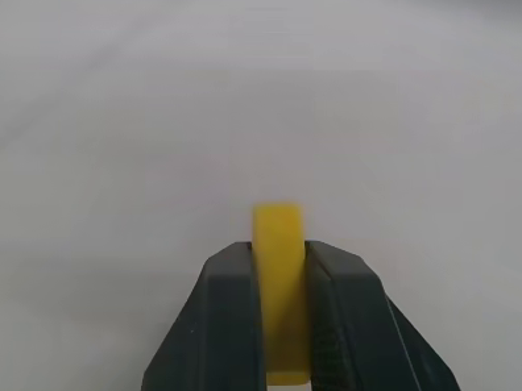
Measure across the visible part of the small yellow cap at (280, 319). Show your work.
Physical span ≈ 3.1 cm
Edge pixels: (277, 202), (283, 384)
Span in pixels = √((283 - 277)² + (384 - 202)²) = 182 px
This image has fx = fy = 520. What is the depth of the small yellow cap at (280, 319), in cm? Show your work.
Distance from the camera = focal length · physical span / span in pixels = 520 · 3.1 / 182 = 8.9 cm
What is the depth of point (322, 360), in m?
0.075
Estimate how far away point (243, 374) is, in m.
0.062
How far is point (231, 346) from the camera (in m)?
0.066
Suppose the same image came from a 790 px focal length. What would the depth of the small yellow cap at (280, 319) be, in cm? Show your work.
Distance from the camera = focal length · physical span / span in pixels = 790 · 3.1 / 182 = 13.5 cm
